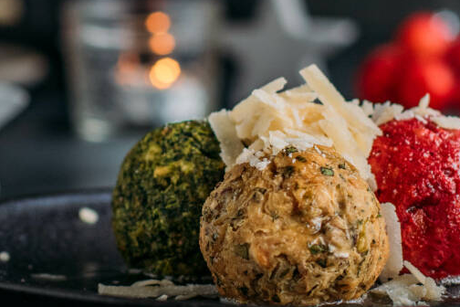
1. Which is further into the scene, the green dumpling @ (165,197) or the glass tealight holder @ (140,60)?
The glass tealight holder
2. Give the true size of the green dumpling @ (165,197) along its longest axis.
About 5.2 centimeters
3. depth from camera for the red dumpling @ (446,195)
About 69.2 centimeters
